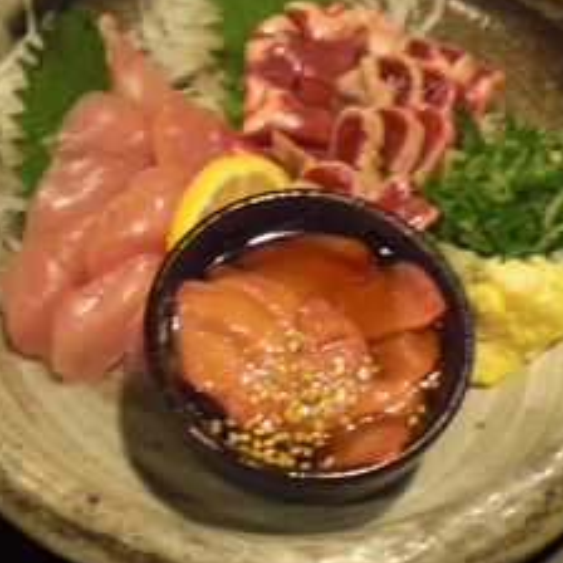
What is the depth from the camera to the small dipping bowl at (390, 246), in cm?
30.7
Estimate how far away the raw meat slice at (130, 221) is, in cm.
34.3
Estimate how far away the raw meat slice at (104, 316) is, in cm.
33.0
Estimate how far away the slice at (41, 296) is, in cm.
33.4
